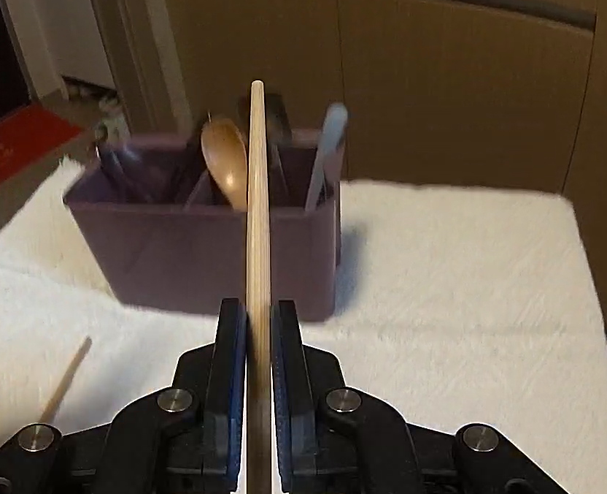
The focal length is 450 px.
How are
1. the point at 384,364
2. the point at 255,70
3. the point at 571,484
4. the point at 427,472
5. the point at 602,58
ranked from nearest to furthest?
1. the point at 427,472
2. the point at 571,484
3. the point at 384,364
4. the point at 602,58
5. the point at 255,70

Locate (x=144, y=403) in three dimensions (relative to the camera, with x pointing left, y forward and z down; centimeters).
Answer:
(3.0, 8.1, 3.2)

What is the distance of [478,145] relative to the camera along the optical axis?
0.722 metres

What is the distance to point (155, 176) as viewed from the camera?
33.8cm

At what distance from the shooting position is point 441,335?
308mm

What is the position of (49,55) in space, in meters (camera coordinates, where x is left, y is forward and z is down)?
(1.321, 1.919, -0.981)

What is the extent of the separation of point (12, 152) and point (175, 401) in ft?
6.806

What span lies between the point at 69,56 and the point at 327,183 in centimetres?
206.8

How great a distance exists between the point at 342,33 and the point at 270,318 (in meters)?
0.744

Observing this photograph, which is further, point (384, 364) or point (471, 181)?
point (471, 181)

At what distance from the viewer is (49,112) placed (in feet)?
6.317

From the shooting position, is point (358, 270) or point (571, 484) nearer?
point (571, 484)

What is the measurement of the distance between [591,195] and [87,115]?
6.436 feet

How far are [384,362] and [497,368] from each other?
8.0 centimetres

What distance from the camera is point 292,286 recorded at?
0.973ft

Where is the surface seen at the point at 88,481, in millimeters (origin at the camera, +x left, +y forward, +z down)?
(37, 67, 44)

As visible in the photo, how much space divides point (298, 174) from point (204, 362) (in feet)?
0.764

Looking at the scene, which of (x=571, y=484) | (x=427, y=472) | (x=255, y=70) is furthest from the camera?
(x=255, y=70)

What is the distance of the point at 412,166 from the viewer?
0.844 m

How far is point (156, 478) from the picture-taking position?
0.066 meters

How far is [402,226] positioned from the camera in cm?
39.0

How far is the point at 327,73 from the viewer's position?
2.709 ft

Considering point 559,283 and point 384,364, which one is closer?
point 384,364
